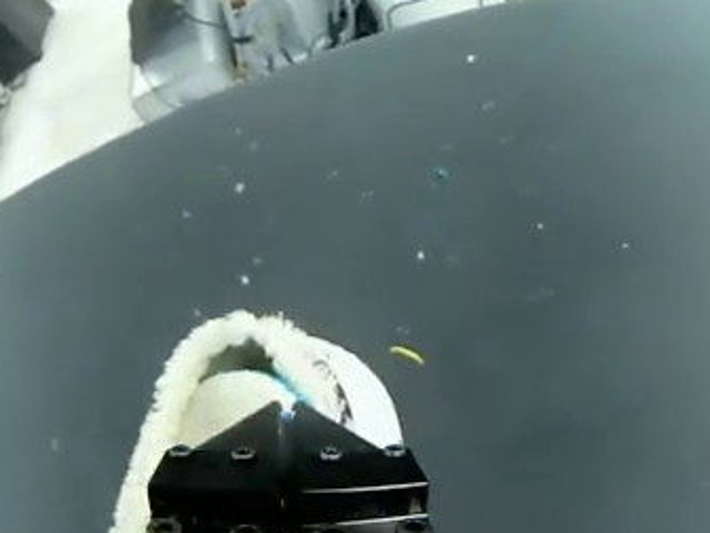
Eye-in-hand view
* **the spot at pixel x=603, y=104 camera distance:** 7 inches
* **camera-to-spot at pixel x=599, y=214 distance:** 6 inches
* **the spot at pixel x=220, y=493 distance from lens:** 3 inches
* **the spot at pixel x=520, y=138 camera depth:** 7 inches
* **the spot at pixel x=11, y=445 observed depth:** 7 inches
